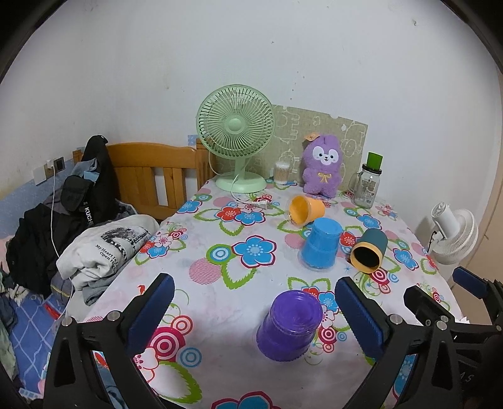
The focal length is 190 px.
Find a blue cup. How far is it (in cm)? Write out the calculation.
Position in the image: (318, 252)
Opposite edges: (314, 269), (327, 217)
Apparent span = sqrt((327 - 314)^2 + (269 - 217)^2) = 54 px
Real span: about 9.4 cm
Depth = focal length * real span / apparent span = 190 * 9.4 / 54 = 33.1 cm
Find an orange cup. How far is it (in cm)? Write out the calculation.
Position in the image: (302, 209)
Opposite edges: (286, 217), (321, 200)
Apparent span = sqrt((321 - 286)^2 + (217 - 200)^2) = 39 px
Real span: about 9.6 cm
Depth = focal length * real span / apparent span = 190 * 9.6 / 39 = 46.8 cm
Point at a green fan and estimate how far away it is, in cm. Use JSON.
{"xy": [234, 118], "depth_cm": 44.8}
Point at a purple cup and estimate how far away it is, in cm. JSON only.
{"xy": [285, 334], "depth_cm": 15.7}
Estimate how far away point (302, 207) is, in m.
0.45
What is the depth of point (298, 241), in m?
0.40
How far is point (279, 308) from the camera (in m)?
0.17
